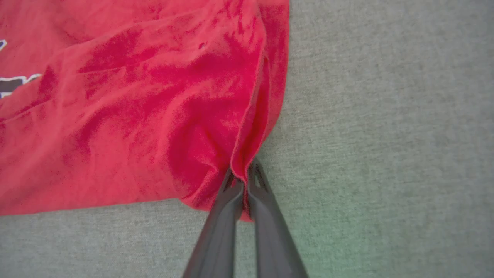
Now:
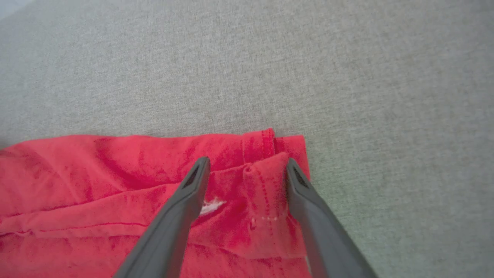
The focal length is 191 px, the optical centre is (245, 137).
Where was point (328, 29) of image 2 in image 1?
[370, 19]
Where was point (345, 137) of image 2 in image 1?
[385, 164]
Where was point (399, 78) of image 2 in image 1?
[455, 92]
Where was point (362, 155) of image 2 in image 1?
[405, 188]
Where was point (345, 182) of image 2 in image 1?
[382, 220]
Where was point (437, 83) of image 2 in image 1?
out of view
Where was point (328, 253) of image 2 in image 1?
on the gripper
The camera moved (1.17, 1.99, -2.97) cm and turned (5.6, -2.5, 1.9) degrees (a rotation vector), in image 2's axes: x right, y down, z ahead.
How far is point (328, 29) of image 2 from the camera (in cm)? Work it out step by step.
In image 1: (370, 19)
Lens distortion: small
Without the rotation = (370, 19) rotated by (-5.6, 2.5, -1.9) degrees = (371, 36)
Parallax in x = 371 - 328 = 43 px
Pixels from centre = 371 - 245 = 126 px
Depth = (focal length * move right - pixels from centre * move ahead) / parallax = (191 * 1.17 - 126 * (-2.97)) / 43 = (223.47 - (-374.22)) / 43 = 597.69 / 43 = 13.9 cm
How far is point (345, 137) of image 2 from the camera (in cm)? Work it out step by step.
In image 1: (385, 164)
Lens distortion: small
Without the rotation = (385, 164) rotated by (-5.6, 2.5, -1.9) degrees = (402, 180)
Parallax in x = 402 - 345 = 57 px
Pixels from centre = 402 - 245 = 157 px
Depth = (focal length * move right - pixels from centre * move ahead) / parallax = (191 * 1.17 - 157 * (-2.97)) / 57 = (223.47 - (-466.29)) / 57 = 689.76 / 57 = 12.1 cm
